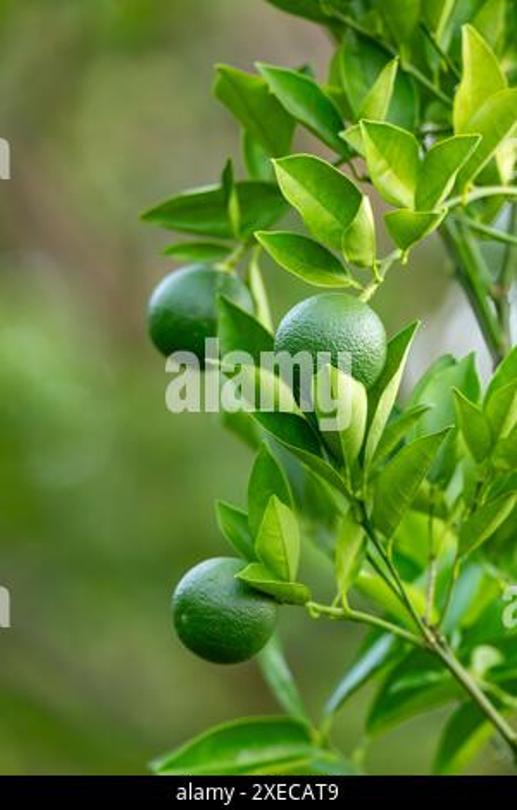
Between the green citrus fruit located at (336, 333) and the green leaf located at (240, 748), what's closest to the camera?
green citrus fruit
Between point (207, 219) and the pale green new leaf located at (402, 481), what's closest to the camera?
pale green new leaf located at (402, 481)
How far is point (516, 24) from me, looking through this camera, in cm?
85.8
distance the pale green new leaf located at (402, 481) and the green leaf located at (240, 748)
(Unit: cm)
19.9
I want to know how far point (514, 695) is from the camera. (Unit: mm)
905
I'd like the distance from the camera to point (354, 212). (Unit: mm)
733
